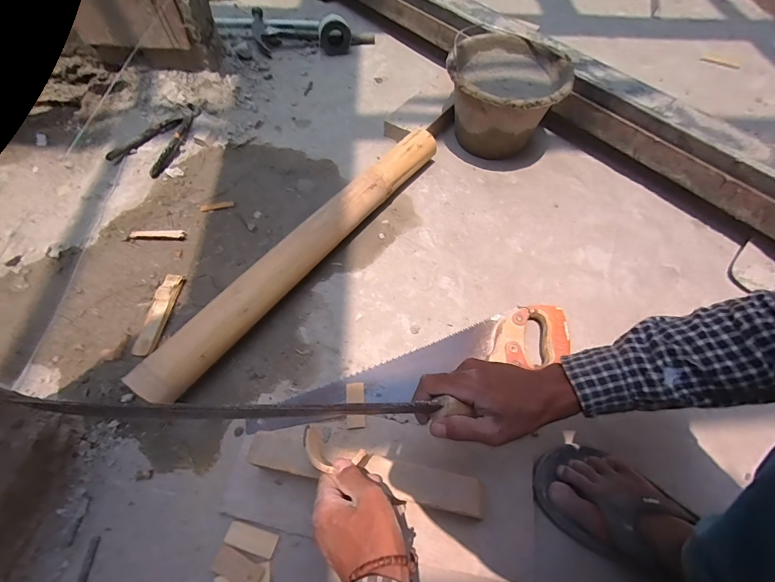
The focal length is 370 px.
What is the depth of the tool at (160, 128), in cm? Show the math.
Edges: (106, 160), (201, 103)
Actual size across the view: about 24.2 cm
Size in pixels = sqrt((201 - 106)^2 + (160 - 103)^2) = 111 px
Depth = focal length * actual size / size in pixels = 370 * 24.2 / 111 = 80.7 cm
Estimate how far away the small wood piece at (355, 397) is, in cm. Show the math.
Edges: (355, 382), (356, 429)
Actual size across the view: about 6.6 cm
Size in pixels = sqrt((356 - 355)^2 + (429 - 382)^2) = 47 px
Depth = focal length * actual size / size in pixels = 370 * 6.6 / 47 = 52.0 cm
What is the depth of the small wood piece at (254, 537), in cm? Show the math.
Edges: (227, 530), (275, 548)
Actual size across the view: about 6.2 cm
Size in pixels = sqrt((275 - 227)^2 + (548 - 530)^2) = 51 px
Depth = focal length * actual size / size in pixels = 370 * 6.2 / 51 = 45.0 cm
